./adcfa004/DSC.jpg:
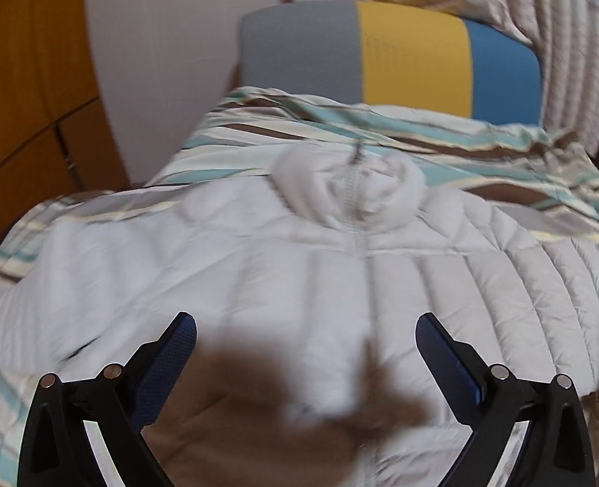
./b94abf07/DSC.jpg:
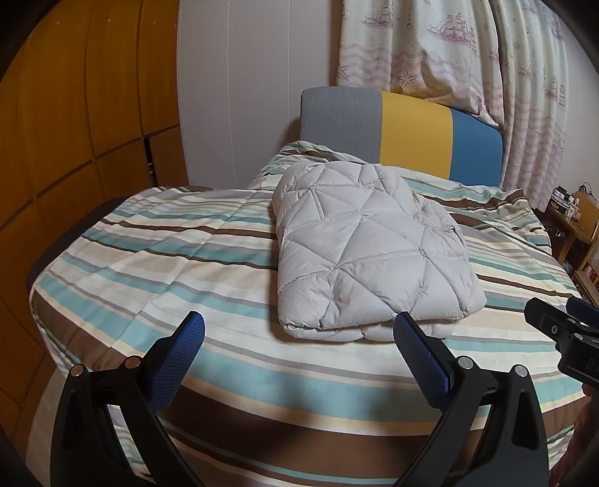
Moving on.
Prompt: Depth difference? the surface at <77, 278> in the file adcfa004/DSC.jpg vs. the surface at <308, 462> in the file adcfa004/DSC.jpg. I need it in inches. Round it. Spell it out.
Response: three inches

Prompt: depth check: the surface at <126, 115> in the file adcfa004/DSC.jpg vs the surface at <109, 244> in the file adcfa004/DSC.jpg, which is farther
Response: the surface at <126, 115> in the file adcfa004/DSC.jpg

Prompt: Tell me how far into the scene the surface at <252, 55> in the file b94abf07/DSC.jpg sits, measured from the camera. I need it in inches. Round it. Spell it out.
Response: thirty-nine inches

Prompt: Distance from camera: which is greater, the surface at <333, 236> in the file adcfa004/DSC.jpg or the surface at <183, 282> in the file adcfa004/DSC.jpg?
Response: the surface at <333, 236> in the file adcfa004/DSC.jpg

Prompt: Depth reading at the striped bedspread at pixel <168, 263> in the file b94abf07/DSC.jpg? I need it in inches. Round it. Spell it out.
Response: fifteen inches

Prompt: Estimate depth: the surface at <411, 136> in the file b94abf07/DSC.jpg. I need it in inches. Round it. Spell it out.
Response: thirty-five inches

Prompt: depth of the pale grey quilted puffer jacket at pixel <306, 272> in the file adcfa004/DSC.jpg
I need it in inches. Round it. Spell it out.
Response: eight inches

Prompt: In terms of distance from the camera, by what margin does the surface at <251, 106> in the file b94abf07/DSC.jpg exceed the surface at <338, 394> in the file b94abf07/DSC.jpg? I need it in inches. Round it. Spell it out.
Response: forty inches

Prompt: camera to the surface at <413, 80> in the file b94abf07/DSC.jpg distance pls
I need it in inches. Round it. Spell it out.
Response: thirty-two inches

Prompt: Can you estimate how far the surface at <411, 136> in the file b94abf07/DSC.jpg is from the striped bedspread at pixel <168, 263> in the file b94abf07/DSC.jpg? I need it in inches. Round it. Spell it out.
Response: forty-two inches

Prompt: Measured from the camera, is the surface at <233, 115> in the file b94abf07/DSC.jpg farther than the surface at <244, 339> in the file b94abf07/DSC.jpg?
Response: yes

